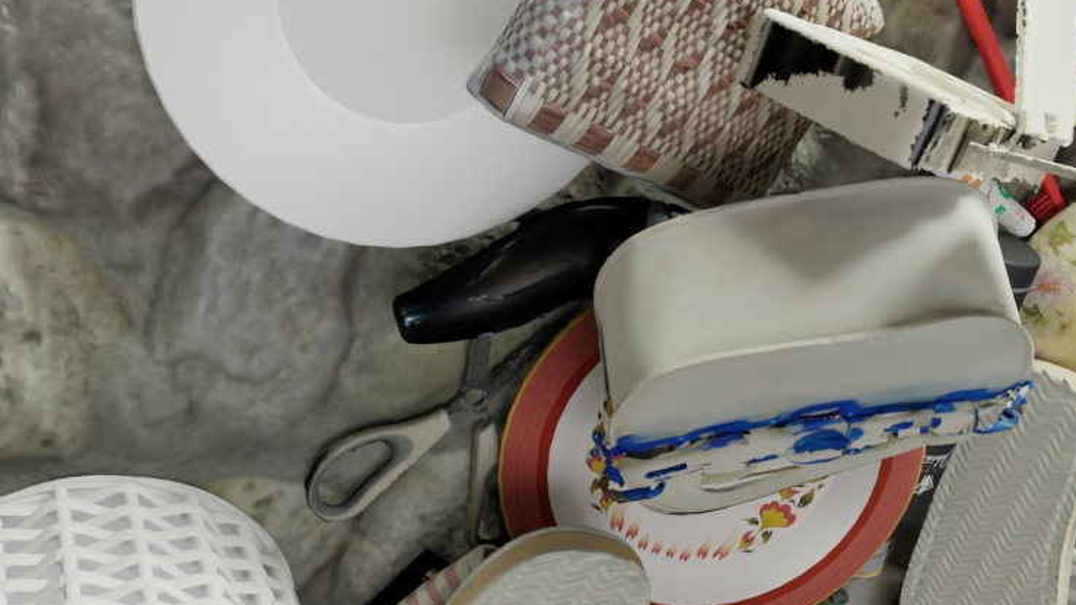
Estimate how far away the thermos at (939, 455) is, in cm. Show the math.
Opposite edges: (1022, 238), (880, 572)
True span parallel to the image plane: about 20.6 cm
Apparent span = sqrt((1022 - 880)^2 + (572 - 238)^2) = 363 px
Focal length: about 1340 px
Distance = focal length * true span / apparent span = 1340 * 20.6 / 363 = 76.0 cm
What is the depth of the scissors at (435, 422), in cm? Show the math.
Opposite edges: (555, 321), (472, 546)
True span parallel to the image plane: about 11.8 cm
Apparent span = sqrt((555 - 472)^2 + (546 - 321)^2) = 240 px
Distance = focal length * true span / apparent span = 1340 * 11.8 / 240 = 65.9 cm
